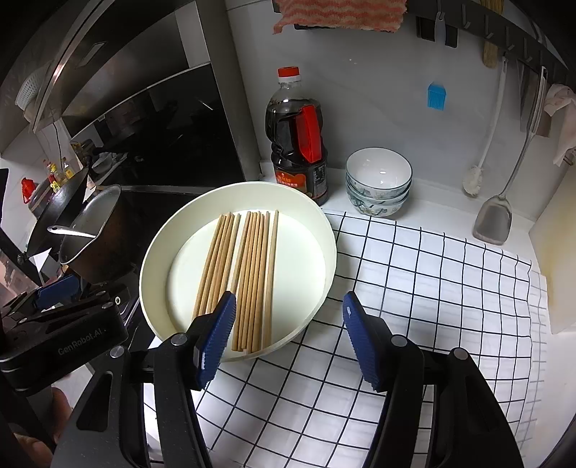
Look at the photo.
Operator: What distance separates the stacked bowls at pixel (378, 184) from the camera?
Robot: From where the picture was taken, the stacked bowls at pixel (378, 184) is about 33.3 cm away.
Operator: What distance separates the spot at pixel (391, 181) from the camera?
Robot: From where the picture was taken, the spot at pixel (391, 181) is about 32.9 cm away.
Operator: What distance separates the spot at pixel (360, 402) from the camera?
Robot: From where the picture was taken, the spot at pixel (360, 402) is about 22.1 cm away.
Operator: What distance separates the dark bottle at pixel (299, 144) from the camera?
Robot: From where the picture was taken, the dark bottle at pixel (299, 144) is about 34.0 cm away.
